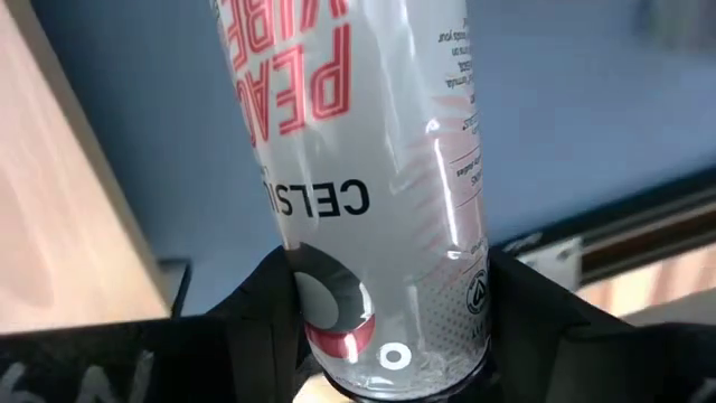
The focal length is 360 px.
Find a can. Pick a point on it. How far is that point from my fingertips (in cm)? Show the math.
Where the fingertips would meet: at (398, 264), depth ≈ 10.9 cm
Can: at (351, 67), depth ≈ 6.7 cm
Forward = object depth - fingertip depth = 6.7 - 10.9 = -4.2 cm
Right of the fingertips ≈ -1.3 cm
Down from the fingertips ≈ -4.4 cm
Distance = √(forward² + right² + down²) = √((-4.2)² + (-1.3)² + (-4.4)²) = 6.2 cm
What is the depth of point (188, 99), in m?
0.167
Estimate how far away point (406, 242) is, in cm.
7.6
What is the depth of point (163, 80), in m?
0.161
